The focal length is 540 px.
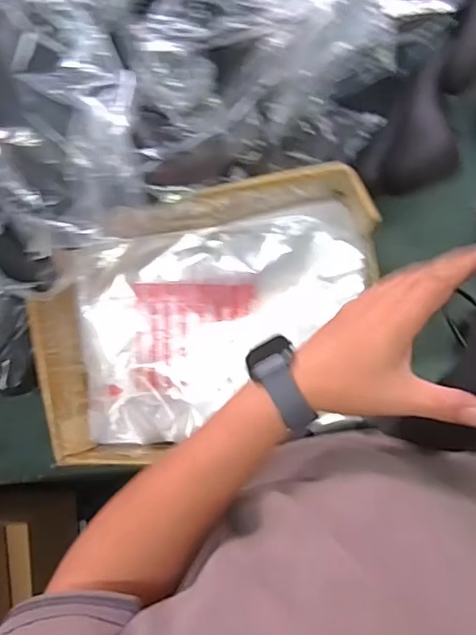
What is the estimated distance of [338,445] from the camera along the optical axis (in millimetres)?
471

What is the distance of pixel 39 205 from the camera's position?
54.9 centimetres

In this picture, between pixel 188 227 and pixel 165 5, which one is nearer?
pixel 165 5

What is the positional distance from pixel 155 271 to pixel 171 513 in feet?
1.376

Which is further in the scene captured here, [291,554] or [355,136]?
[355,136]

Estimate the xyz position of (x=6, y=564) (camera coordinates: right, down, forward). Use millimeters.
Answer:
(-421, 449, 971)

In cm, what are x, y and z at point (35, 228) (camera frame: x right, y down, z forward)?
(-20.5, -9.0, 54.7)

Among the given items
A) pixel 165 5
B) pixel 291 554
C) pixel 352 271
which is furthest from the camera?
pixel 352 271

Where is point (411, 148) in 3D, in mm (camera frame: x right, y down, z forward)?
(218, -211, 687)

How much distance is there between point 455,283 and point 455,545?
7.00 inches

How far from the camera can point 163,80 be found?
58.0 cm

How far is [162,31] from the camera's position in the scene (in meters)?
0.550

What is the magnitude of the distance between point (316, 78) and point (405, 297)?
398 mm

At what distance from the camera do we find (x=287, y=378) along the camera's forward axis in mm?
406

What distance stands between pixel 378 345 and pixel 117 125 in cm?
29.7

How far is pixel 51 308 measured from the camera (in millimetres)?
721

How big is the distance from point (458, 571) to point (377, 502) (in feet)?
0.260

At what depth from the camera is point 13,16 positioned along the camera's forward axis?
512 mm

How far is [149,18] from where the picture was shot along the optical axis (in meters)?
0.550

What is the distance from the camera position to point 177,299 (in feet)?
2.553

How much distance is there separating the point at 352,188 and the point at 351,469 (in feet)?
1.052

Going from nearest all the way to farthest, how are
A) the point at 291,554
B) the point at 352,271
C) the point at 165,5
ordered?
the point at 291,554
the point at 165,5
the point at 352,271
